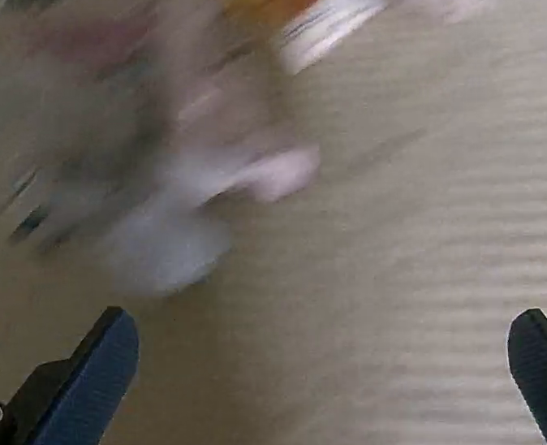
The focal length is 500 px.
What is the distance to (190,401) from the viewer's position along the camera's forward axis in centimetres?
24.4

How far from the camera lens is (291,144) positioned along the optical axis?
0.903 ft

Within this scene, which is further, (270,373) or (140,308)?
(140,308)

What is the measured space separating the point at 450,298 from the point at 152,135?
0.603 feet

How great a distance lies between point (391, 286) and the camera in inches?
8.88

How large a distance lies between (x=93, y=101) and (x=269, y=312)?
16.4 centimetres

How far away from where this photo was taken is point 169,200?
0.247m

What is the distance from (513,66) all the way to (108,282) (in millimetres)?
268

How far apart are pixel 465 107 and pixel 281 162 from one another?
10.2 centimetres

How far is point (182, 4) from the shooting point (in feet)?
0.952

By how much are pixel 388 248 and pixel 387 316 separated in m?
0.033

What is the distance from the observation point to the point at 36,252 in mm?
335

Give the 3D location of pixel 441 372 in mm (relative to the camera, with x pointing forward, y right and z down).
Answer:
(201, 71, 66)

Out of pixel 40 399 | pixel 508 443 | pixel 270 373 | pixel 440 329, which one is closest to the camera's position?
pixel 40 399

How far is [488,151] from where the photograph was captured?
22.9cm

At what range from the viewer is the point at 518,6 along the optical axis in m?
0.253

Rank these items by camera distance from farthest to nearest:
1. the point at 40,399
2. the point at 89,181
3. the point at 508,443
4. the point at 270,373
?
the point at 89,181 → the point at 270,373 → the point at 508,443 → the point at 40,399

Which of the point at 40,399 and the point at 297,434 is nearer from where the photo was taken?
the point at 40,399

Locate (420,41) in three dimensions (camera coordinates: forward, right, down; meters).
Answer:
(0.271, 0.086, -0.106)

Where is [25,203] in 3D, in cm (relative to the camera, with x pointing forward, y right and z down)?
(30.5, -16.6, -1.0)

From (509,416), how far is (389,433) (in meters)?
0.052

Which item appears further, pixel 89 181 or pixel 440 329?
pixel 89 181

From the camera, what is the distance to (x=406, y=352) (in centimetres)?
21.1
